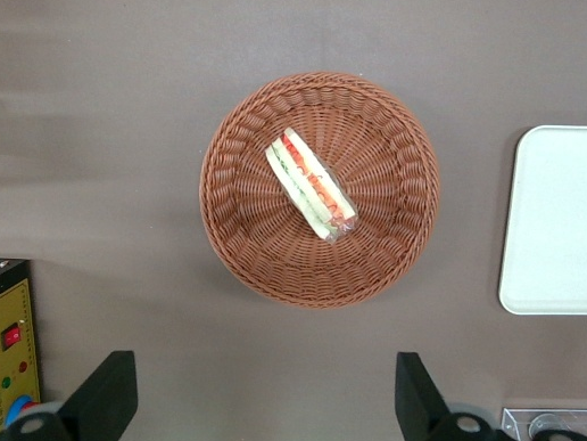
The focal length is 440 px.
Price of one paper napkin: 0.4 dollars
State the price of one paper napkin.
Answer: One paper napkin costs 0.4 dollars.
Distance of the sandwich near x=311, y=184 from the lens?
Answer: 49.1 cm
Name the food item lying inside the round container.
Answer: a wrapped sandwich
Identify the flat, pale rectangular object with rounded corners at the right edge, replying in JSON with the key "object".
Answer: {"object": "tray"}
Distance, the sandwich near x=311, y=184 to the spot at x=427, y=206?
Answer: 15.5 cm
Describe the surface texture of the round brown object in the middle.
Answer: woven wicker
